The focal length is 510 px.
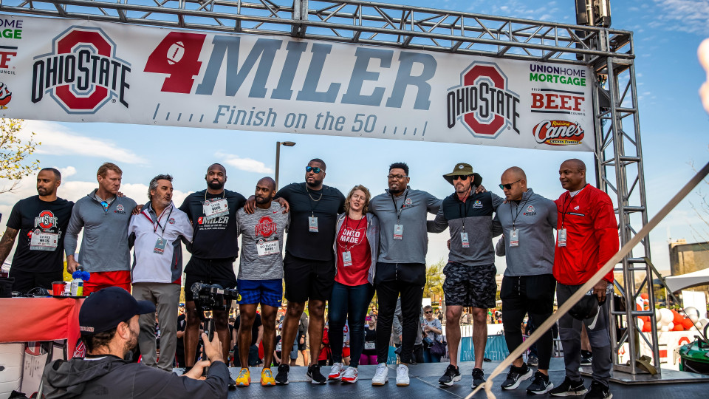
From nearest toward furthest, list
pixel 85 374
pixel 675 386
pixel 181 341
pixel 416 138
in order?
pixel 85 374, pixel 675 386, pixel 416 138, pixel 181 341

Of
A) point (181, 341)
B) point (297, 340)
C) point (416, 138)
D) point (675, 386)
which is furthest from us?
point (297, 340)

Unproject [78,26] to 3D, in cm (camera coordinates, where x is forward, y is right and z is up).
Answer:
(533, -286, 180)

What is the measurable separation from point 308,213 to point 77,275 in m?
2.12

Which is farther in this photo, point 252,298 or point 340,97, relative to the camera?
point 340,97

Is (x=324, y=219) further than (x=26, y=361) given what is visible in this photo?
Yes

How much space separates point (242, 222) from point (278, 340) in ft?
19.0

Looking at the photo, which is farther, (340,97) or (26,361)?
(340,97)

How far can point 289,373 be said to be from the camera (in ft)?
17.3

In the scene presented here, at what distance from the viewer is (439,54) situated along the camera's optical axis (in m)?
5.96

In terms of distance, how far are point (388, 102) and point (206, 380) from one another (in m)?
4.19

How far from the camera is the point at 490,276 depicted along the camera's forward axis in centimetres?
473

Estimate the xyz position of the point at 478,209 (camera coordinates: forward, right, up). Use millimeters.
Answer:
(4875, 1182, -95)

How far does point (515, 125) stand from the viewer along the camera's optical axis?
6.07 m

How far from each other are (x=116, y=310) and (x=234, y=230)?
109 inches

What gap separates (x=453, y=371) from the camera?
4.68m

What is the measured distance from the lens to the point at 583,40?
6.12 m

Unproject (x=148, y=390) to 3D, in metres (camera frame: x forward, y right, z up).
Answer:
(1.99, -0.80, -0.74)

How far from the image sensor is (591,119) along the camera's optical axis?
20.2ft

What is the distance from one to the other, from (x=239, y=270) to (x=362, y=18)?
2.96m

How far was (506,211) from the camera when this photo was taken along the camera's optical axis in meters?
4.79

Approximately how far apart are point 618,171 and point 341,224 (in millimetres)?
3200

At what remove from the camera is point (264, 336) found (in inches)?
191
